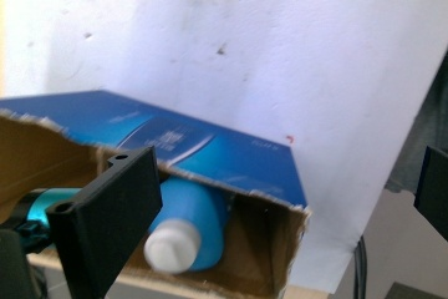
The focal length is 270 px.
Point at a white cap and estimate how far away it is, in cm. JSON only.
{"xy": [173, 243], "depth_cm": 17.2}
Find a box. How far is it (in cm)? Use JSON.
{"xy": [65, 130], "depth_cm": 19.0}
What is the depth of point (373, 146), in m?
0.353
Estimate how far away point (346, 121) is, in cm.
34.3
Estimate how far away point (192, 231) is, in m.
0.178
